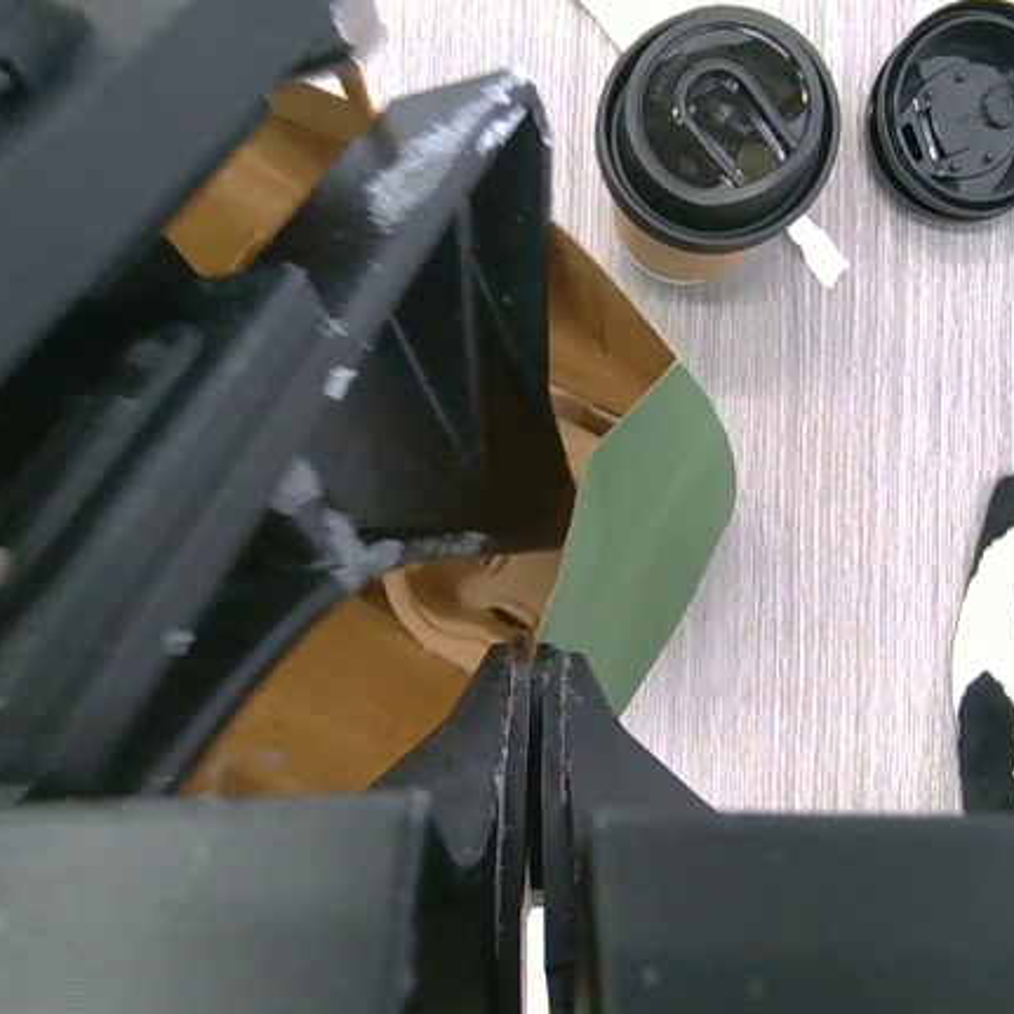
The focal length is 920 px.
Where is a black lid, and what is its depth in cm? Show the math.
Position in the image: (721, 107)
Opposite edges: (634, 45), (800, 211)
Apparent span = sqrt((800 - 634)^2 + (211 - 45)^2) = 235 px
Actual span ≈ 8.5 cm
Distance from the camera = focal length * actual span / apparent span = 920 * 8.5 / 235 = 33.3 cm
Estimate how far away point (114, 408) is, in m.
0.07
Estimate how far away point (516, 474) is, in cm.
15.1
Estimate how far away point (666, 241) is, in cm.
34.0
